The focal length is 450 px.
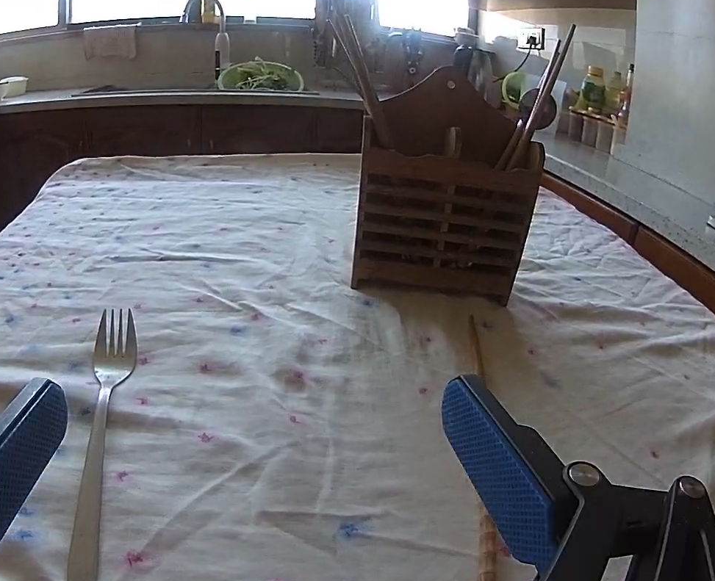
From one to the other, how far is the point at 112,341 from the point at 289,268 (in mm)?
173

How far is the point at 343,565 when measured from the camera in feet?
0.55

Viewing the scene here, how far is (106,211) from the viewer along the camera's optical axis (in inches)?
17.84

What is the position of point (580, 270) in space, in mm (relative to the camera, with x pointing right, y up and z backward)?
(256, 16, -473)

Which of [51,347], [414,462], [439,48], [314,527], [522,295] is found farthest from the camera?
[439,48]

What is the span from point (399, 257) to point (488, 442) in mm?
285

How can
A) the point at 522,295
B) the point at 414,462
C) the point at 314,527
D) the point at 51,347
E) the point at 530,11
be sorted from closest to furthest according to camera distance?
the point at 314,527, the point at 414,462, the point at 51,347, the point at 522,295, the point at 530,11

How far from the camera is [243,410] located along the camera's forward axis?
237 millimetres

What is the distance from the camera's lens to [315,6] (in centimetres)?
151.4

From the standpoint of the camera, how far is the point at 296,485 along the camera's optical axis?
0.20m

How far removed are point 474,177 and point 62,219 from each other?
42.1 centimetres

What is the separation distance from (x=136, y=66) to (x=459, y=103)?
1682 millimetres

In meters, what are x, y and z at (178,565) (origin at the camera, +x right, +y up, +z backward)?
(-0.064, -0.114, -0.149)

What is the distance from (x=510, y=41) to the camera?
172.7cm

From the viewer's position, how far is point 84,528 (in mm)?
150

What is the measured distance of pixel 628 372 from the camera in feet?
1.03

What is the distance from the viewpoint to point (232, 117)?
1.25 metres

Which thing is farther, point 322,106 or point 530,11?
point 530,11

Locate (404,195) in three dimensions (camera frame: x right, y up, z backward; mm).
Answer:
(37, 72, -342)

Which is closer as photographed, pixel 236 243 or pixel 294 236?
pixel 236 243

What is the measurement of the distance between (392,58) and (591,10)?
0.83 metres

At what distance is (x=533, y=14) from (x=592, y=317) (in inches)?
66.59

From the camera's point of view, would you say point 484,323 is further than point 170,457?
Yes
